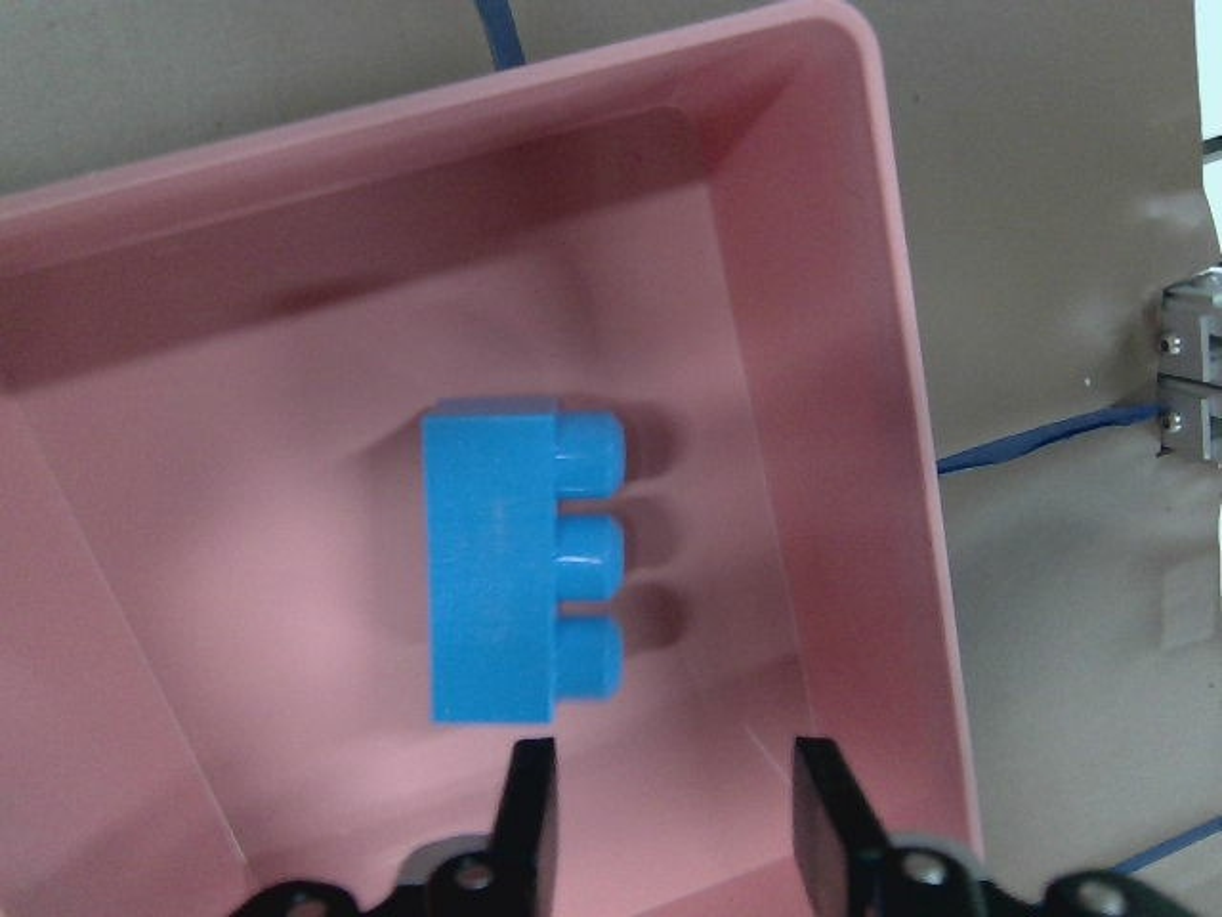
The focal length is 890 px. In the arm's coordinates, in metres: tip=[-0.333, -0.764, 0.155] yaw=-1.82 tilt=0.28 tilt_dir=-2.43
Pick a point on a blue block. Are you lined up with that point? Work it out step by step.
Blue block: at (510, 558)
Spot straight below the gripper: (568, 551)
Error right in the image: about -0.017 m
Error up in the image: about 0.000 m
Image right, in the arm's axes = (cos(yaw), sin(yaw)) = (cos(-1.82), sin(-1.82)) = (-0.247, -0.969)
Image up, in the arm's axes = (-sin(yaw), cos(yaw)) = (0.969, -0.247)
Move = error right * image right + error up * image up = -0.017 * (-0.247, -0.969) + 0.000 * (0.969, -0.247) = (0.004, 0.016) m
New position = tip + move = (-0.333, -0.764) + (0.004, 0.016) = (-0.329, -0.748) m
Distance to move = sqrt(0.004^2 + 0.016^2) = 0.016 m
Lined up (within 0.02 m)? 0.016 < 0.02, so yes
